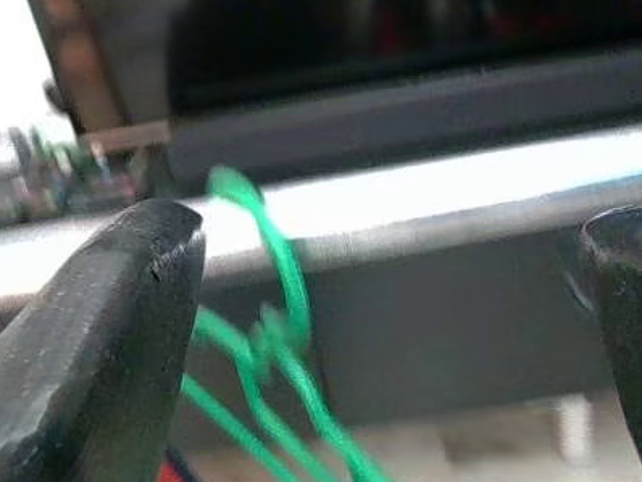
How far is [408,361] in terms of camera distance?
0.850m

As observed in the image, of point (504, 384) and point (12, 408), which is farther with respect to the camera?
point (504, 384)

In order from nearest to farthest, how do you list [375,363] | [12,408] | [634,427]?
[12,408] → [634,427] → [375,363]

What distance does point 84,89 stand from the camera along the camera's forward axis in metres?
0.942

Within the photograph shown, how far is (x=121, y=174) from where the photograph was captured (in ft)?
3.123

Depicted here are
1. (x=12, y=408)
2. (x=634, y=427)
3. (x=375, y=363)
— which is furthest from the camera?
(x=375, y=363)

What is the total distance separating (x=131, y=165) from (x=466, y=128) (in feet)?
1.593

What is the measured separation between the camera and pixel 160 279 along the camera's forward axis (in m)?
0.081

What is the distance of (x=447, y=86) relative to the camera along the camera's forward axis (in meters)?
0.833

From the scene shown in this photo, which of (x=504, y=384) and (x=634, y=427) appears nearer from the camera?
(x=634, y=427)

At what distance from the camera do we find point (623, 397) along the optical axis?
90 mm

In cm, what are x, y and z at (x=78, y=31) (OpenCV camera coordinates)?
(-33.3, -28.8, 89.6)

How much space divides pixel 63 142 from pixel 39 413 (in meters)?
1.063

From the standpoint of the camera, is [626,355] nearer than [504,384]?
Yes

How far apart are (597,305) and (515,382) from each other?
2.711 feet

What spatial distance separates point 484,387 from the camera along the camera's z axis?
875 millimetres

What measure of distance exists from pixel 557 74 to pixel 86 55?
641 mm

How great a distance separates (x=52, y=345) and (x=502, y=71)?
0.860m

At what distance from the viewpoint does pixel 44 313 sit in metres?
0.069

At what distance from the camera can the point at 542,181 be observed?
20.5 centimetres

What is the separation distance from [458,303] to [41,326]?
768mm

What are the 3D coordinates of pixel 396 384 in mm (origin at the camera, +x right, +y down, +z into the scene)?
(99, 186, 869)

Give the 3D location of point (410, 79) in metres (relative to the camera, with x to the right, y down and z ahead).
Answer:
(0.124, -0.223, 0.890)
